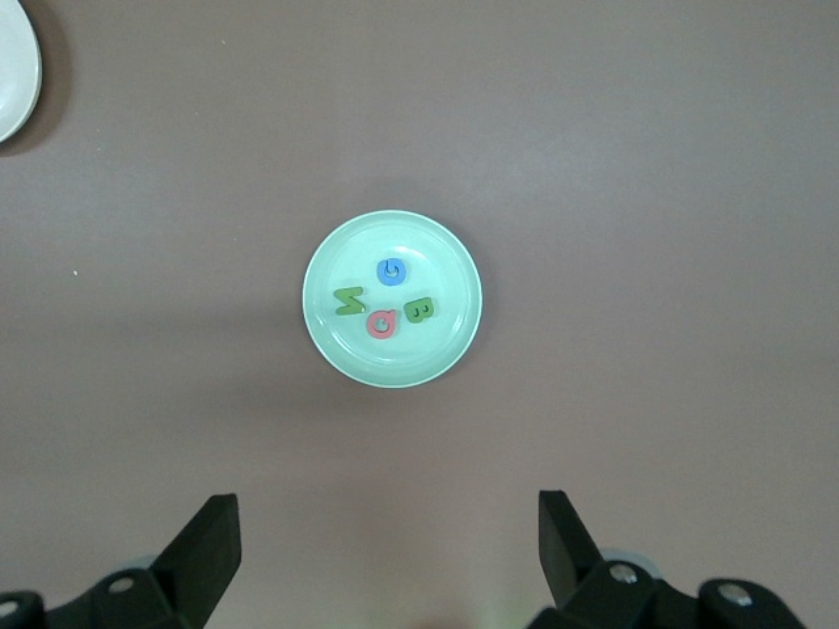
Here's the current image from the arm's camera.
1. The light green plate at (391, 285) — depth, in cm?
About 58.1 cm
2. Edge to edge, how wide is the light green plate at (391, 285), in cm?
About 19.9 cm
